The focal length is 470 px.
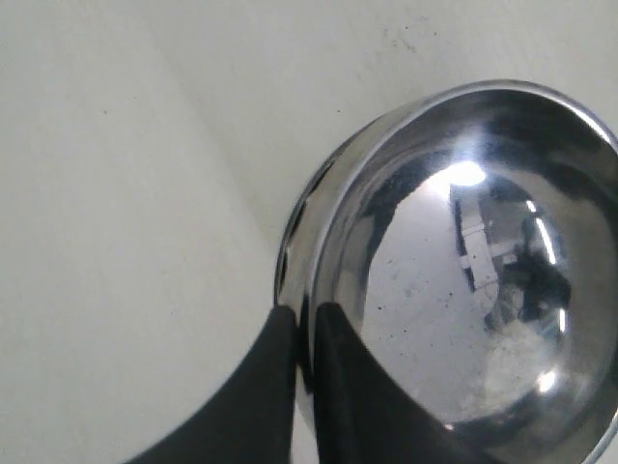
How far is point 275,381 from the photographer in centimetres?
8.1

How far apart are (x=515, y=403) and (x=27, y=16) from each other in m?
0.26

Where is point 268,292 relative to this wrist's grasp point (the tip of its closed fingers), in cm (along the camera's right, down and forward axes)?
(-1.8, 0.5, 10.4)

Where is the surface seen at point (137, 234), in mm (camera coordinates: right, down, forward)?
(-78, 10, 218)

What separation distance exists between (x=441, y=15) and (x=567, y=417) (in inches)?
7.21

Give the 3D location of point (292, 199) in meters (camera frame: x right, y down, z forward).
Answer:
(-0.007, -0.006, 0.225)

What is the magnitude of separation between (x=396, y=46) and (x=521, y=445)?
17.8 centimetres

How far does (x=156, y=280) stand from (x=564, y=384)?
17.5 cm

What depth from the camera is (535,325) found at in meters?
0.19

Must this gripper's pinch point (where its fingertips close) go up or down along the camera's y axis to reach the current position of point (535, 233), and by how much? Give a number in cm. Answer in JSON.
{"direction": "up", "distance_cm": 2.4}

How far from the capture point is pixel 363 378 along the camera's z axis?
8.3 centimetres

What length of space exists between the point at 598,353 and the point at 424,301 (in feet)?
0.23

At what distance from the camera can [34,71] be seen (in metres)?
0.21

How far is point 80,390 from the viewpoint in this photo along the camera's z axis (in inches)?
8.46

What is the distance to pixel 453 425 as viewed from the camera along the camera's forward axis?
18.2cm

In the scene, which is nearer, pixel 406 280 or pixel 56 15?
pixel 406 280

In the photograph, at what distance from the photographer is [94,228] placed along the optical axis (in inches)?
8.50

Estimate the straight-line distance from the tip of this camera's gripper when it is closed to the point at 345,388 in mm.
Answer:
41

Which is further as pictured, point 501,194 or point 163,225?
point 163,225

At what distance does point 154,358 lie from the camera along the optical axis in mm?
218

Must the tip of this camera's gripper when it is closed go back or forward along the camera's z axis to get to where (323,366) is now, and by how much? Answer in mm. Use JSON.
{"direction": "back", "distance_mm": 27}

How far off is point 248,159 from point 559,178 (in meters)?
0.13

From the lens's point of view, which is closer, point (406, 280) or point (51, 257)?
point (406, 280)

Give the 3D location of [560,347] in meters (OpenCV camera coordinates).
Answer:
(0.100, 0.053, 0.190)

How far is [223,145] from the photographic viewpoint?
0.22 meters
